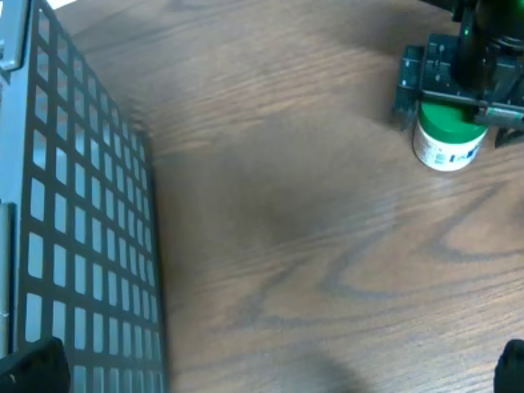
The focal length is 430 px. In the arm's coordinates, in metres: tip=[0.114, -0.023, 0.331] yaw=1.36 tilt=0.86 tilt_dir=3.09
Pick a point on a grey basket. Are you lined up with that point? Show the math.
Grey basket: pixel (6, 255)
Going straight down, the gripper lands at: (345, 383)
Offset right in the picture ≈ -0.141 m
Offset up in the picture ≈ 0.051 m
Picture right, in the arm's axes = (cos(yaw), sin(yaw)) = (cos(1.36), sin(1.36)) = (0.209, 0.978)
Picture up, in the arm's axes = (-sin(yaw), cos(yaw)) = (-0.978, 0.209)
Move = offset right × picture right + offset up × picture up = -0.141 × (0.209, 0.978) + 0.051 × (-0.978, 0.209) = (-0.079, -0.127) m
Goal = tip + move = (0.114, -0.023) + (-0.079, -0.127) = (0.035, -0.150) m
Length of the move = √((-0.079)² + (-0.127)²) = 0.150 m
Lined up (within 0.02 m)? 0.150 ≥ 0.02, so no
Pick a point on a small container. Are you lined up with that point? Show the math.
Small container: pixel (447, 135)
Going straight down, the gripper lands at: (345, 383)
Offset right in the picture ≈ 0.103 m
Offset up in the picture ≈ 0.204 m
Picture right, in the arm's axes = (cos(yaw), sin(yaw)) = (cos(1.36), sin(1.36)) = (0.209, 0.978)
Picture up, in the arm's axes = (-sin(yaw), cos(yaw)) = (-0.978, 0.209)
Move = offset right × picture right + offset up × picture up = 0.103 × (0.209, 0.978) + 0.204 × (-0.978, 0.209) = (-0.178, 0.143) m
Goal = tip + move = (0.114, -0.023) + (-0.178, 0.143) = (-0.064, 0.120) m
Length of the move = √((-0.178)² + 0.143²) = 0.228 m
Lined up (within 0.02 m)? 0.228 ≥ 0.02, so no
